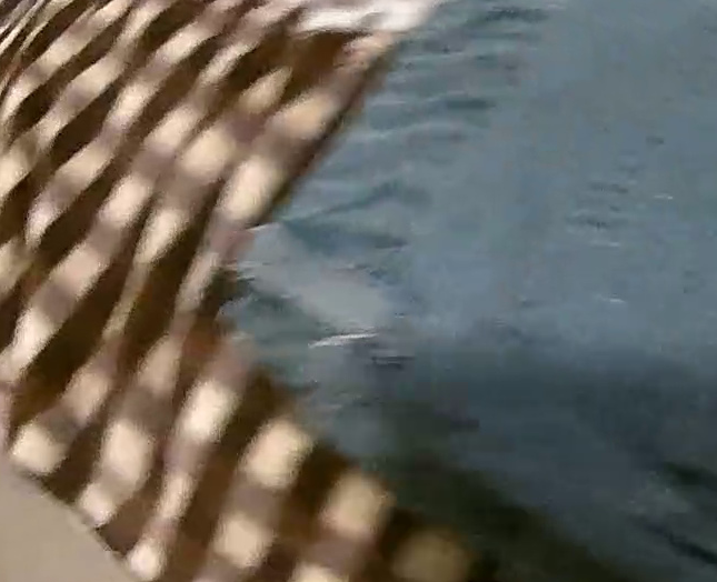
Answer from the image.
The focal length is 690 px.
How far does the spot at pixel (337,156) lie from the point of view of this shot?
0.196m
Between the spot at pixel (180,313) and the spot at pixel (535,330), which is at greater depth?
the spot at pixel (180,313)
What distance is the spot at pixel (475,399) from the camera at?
0.159m
